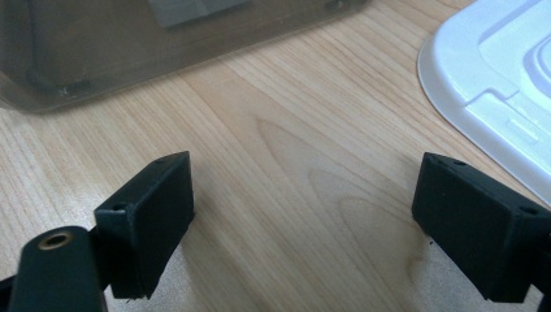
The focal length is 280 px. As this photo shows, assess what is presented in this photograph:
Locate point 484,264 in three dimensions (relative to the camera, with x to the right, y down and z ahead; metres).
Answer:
(0.049, 0.025, 0.065)

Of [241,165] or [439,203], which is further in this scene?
[241,165]

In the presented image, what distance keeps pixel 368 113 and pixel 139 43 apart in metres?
0.111

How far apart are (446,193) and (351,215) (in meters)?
0.033

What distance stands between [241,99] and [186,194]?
56 millimetres

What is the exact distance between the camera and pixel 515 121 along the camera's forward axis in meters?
0.107

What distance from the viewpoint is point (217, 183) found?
10.6 cm

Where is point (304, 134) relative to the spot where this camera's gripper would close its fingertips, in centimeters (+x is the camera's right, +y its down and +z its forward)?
(0.3, -1.5, 0.4)

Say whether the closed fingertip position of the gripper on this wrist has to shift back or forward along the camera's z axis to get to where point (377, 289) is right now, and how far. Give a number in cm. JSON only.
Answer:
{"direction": "back", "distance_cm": 2.3}

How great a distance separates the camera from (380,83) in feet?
0.421

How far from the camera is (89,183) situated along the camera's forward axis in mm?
107

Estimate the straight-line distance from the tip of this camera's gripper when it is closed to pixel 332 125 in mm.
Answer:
25

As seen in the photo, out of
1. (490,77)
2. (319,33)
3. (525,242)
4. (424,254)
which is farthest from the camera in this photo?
(319,33)

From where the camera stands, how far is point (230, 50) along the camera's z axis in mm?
139

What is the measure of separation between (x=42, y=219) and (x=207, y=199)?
0.059m

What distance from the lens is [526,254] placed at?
0.059m

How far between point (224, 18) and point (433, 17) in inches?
4.38

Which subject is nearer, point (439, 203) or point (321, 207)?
point (439, 203)

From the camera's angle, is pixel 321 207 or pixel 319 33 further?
pixel 319 33

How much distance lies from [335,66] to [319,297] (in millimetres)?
98

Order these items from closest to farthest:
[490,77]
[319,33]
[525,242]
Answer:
[525,242], [490,77], [319,33]

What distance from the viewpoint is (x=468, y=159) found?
11.0cm

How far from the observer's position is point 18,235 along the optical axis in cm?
9.8

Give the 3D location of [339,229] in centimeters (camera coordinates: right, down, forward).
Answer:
(2.2, 2.6, 9.8)

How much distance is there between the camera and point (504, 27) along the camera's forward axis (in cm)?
13.4

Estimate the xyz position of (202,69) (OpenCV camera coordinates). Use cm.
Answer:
(-3.4, -4.1, 13.3)

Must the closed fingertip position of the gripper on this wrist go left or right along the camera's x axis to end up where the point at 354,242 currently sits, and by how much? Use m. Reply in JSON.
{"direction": "right", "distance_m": 0.018}
